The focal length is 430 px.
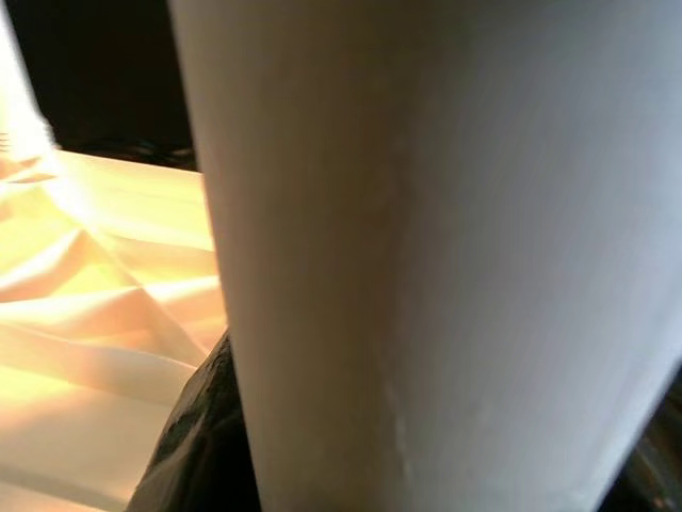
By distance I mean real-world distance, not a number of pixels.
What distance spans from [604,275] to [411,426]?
2.9 cm

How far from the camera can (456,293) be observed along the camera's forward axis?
4.7 centimetres

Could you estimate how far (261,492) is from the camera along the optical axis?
0.063 m

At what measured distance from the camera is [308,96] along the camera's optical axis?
4.1cm

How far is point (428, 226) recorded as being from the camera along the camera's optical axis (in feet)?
0.146

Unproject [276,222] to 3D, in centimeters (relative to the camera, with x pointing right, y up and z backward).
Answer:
(-0.7, 0.3, -4.9)

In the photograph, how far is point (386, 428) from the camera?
0.179 ft

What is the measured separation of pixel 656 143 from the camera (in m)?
0.045

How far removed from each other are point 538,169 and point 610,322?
0.076 feet

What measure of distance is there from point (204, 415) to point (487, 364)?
4.0 cm

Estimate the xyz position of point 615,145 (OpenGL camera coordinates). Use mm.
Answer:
(28, 11, -44)

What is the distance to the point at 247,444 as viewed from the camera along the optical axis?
6.1 centimetres

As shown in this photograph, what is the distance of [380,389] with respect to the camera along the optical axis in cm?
5.2

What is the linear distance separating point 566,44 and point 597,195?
0.052ft

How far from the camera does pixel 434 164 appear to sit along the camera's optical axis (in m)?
0.042

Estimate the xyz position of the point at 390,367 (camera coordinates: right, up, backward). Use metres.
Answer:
(0.006, -0.014, -0.051)
